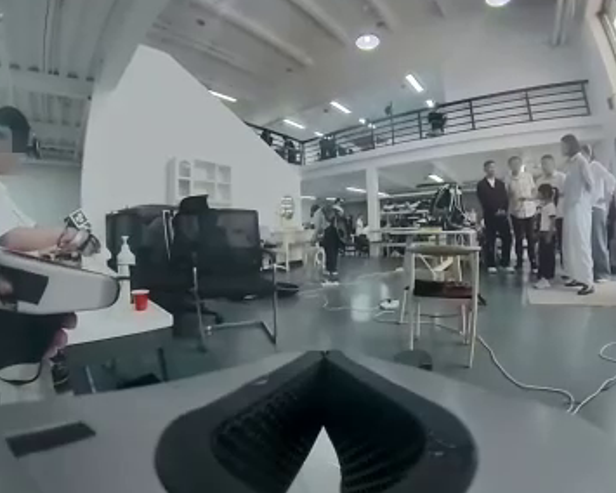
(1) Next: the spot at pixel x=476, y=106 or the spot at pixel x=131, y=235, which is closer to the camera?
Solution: the spot at pixel x=131, y=235
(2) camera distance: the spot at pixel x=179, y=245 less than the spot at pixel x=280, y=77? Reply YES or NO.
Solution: YES
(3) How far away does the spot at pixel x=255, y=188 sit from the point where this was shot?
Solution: 482 cm
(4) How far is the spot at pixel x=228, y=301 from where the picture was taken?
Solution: 293 cm
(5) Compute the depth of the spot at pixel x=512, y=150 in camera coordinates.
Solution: 414 cm
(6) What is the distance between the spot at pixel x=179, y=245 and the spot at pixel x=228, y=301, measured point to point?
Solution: 88 cm
